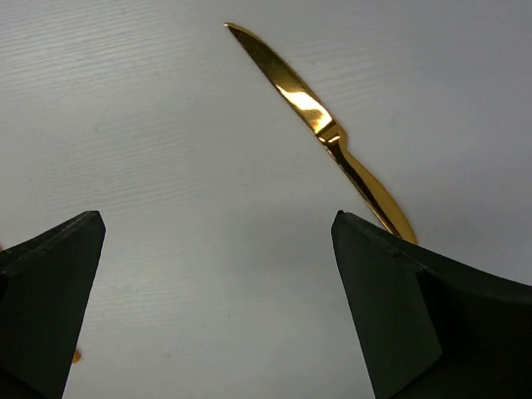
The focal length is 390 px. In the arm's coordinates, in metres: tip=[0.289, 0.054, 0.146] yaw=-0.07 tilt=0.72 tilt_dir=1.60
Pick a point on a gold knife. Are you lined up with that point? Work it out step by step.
Gold knife: pixel (282, 76)
Spot straight below the gripper: (234, 167)
Gap right in the image ~ 0.035 m
Gap up in the image ~ 0.066 m
Image right, in the arm's axes = (cos(yaw), sin(yaw)) = (cos(-0.07), sin(-0.07)) = (0.998, -0.070)
Image up, in the arm's axes = (-sin(yaw), cos(yaw)) = (0.070, 0.998)
Move = gap right * image right + gap up * image up = 0.035 * (0.998, -0.070) + 0.066 * (0.070, 0.998) = (0.040, 0.063) m
Target = tip + move = (0.289, 0.054) + (0.040, 0.063) = (0.329, 0.117) m
Distance to move = sqrt(0.040**2 + 0.063**2) = 0.075 m
Lined up (within 0.02 m)? 0.075 >= 0.02, so no
